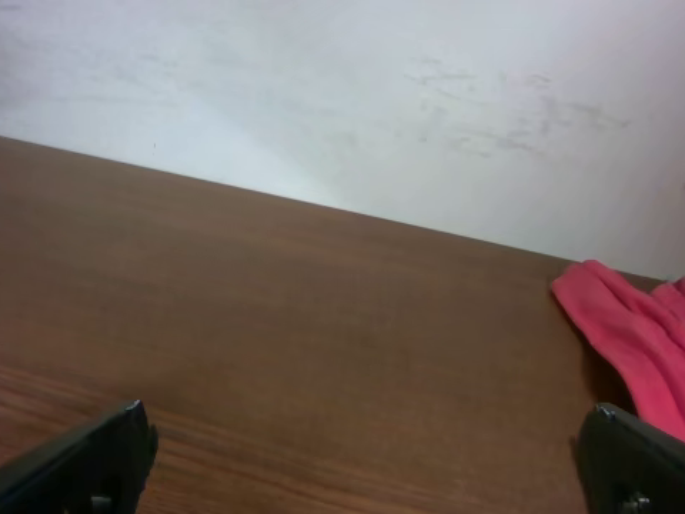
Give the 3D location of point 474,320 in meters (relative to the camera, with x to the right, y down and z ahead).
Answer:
(0.128, 0.062, 0.444)

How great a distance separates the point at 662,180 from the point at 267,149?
1.629ft

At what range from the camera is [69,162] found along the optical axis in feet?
2.063

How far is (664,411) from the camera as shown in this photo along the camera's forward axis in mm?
325

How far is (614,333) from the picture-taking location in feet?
1.352

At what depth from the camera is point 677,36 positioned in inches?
18.69

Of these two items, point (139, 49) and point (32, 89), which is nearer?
point (139, 49)

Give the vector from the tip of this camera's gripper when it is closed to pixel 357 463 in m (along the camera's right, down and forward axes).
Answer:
(0.005, 0.093, 0.192)

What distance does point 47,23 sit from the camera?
0.583 metres

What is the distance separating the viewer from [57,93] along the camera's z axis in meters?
0.624

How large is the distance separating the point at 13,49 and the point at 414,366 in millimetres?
638

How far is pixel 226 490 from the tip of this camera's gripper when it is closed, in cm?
20.3

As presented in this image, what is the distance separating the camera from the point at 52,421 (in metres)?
0.283

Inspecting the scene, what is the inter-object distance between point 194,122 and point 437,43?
1.049ft

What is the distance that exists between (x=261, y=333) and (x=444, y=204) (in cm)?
32.7

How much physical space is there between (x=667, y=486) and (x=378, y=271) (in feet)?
1.416

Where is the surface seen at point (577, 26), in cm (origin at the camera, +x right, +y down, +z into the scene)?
(25.6, -25.1, 48.7)

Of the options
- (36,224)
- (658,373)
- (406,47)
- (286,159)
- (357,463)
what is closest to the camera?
(357,463)

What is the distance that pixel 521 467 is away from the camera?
300 mm

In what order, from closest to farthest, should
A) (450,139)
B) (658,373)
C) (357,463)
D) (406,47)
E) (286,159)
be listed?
1. (357,463)
2. (658,373)
3. (406,47)
4. (450,139)
5. (286,159)

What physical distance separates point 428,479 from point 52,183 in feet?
1.767

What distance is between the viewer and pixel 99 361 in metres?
0.330

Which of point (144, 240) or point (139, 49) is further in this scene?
point (139, 49)

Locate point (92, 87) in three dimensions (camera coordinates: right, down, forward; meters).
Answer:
(-0.324, -0.219, 0.612)

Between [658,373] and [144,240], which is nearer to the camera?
[658,373]

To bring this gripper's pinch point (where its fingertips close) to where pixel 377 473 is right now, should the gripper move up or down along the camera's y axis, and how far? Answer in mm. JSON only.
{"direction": "down", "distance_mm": 98}

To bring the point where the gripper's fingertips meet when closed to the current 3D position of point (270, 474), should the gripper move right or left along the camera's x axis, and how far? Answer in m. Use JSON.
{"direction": "left", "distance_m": 0.046}
